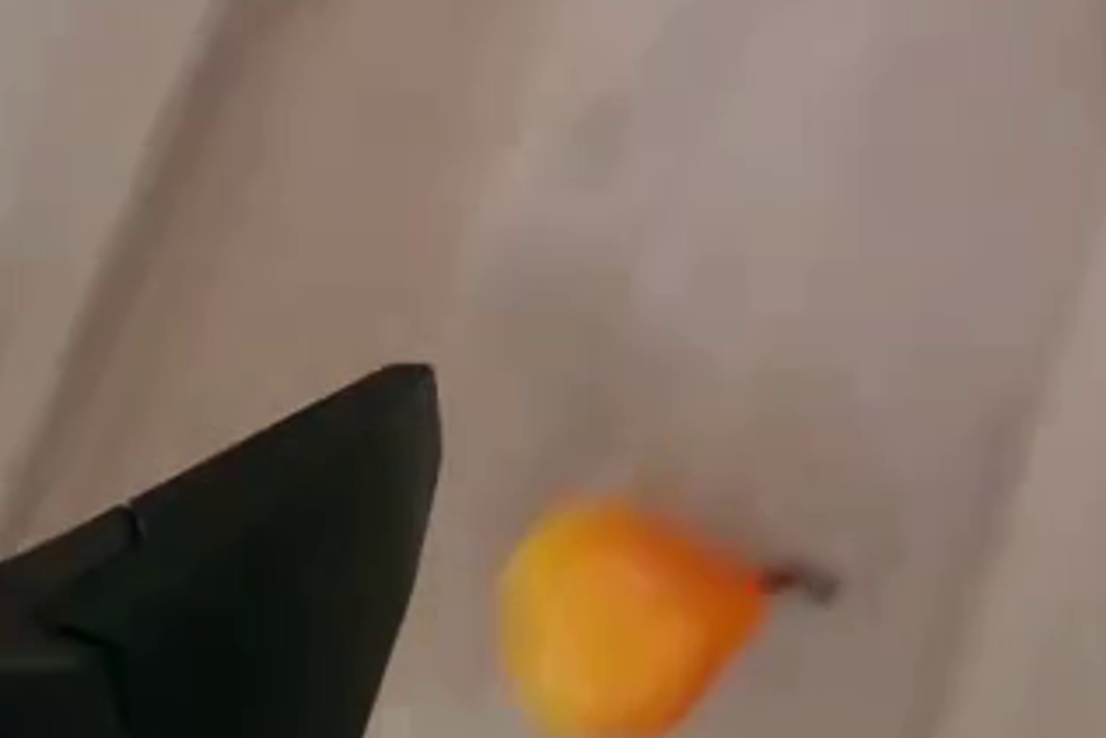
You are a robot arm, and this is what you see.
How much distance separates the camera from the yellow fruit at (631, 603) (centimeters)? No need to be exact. Close to 14 cm.
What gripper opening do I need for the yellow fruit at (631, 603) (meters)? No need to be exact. About 0.03 m across.
